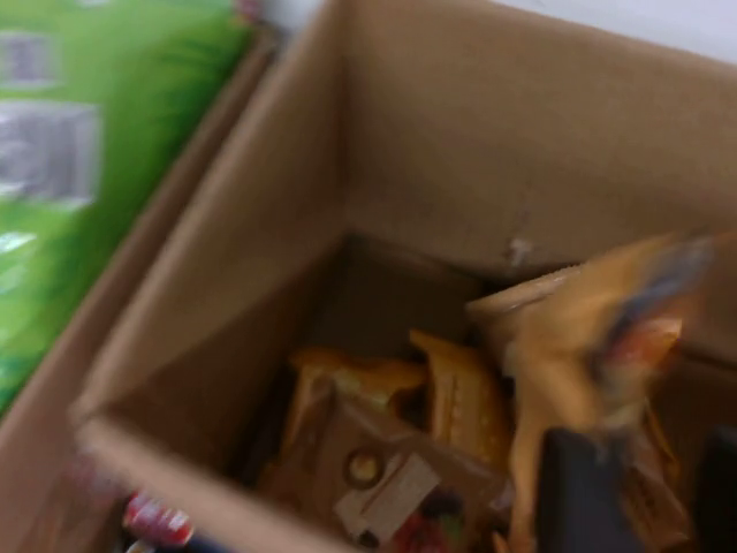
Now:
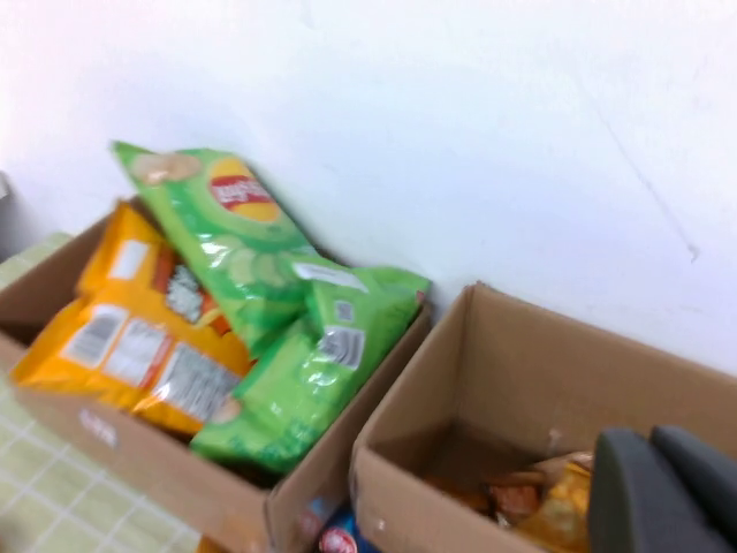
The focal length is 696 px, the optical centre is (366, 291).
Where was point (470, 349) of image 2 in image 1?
[360, 114]
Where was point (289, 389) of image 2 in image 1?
out of view
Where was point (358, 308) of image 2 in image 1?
[71, 46]
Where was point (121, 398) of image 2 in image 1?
out of view
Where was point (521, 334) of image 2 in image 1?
[457, 70]
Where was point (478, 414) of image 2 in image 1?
[388, 222]
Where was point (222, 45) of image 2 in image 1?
out of view
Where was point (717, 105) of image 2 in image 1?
out of view
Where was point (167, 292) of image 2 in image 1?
out of view
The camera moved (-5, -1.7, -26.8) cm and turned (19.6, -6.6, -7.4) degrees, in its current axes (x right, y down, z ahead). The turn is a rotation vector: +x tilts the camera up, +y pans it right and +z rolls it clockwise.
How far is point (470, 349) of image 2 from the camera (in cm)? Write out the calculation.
In image 1: (360, 114)
Lens distortion: small
With the camera's turn undone = (360, 114) rotated by (-19.6, 6.6, 7.4) degrees = (447, 361)
Disparity in x = 447 - 470 = -23 px
Pixels from centre = 447 - 366 = 81 px
Depth = (focal length * move right - pixels from centre * move ahead) / disparity = (696 * (-5) - 81 * (-26.8)) / (-23) = (-3480 - (-2170.8)) / (-23) = -1309.2 / (-23) = 56.9 cm
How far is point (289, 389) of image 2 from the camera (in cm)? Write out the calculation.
In image 1: out of view, so can't triangulate
Depth by eye: about 48.2 cm
